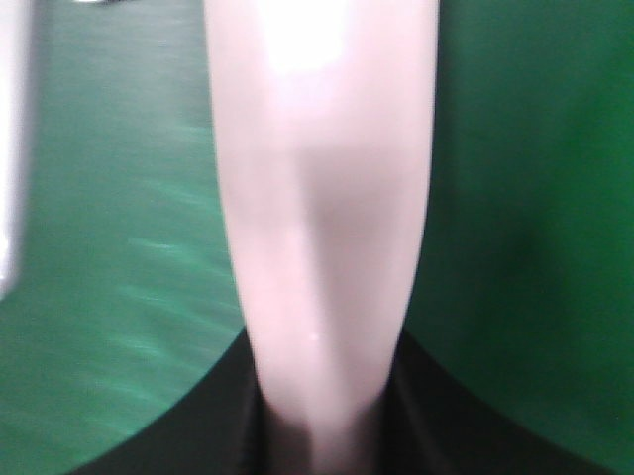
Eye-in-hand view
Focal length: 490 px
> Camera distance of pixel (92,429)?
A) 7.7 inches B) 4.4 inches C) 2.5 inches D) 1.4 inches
A
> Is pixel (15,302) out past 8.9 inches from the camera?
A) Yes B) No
B
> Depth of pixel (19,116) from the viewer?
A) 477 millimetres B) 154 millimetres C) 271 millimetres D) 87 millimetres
B
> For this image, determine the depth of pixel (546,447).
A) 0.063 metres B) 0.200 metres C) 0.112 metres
A
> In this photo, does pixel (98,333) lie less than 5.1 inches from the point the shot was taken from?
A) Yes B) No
B
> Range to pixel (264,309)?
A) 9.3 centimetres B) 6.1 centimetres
A
